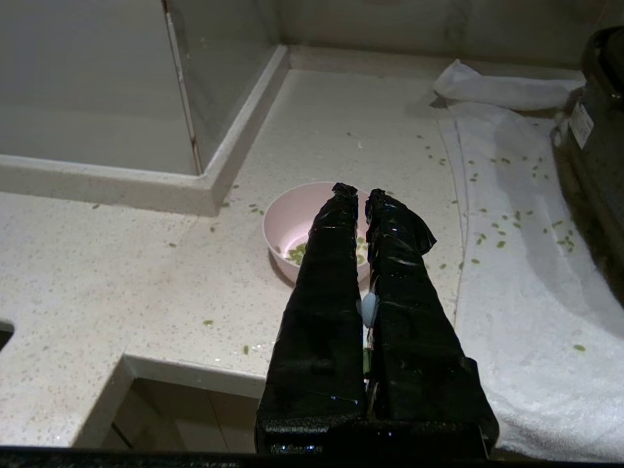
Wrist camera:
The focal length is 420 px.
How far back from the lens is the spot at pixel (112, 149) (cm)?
44.6 centimeters
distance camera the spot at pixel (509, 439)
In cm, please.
31.6 centimeters
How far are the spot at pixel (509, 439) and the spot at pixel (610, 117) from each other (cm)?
30.5 centimeters
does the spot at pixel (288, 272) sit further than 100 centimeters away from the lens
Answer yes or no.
no
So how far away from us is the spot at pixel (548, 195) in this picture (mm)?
499 millimeters
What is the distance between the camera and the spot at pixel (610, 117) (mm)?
397 millimeters
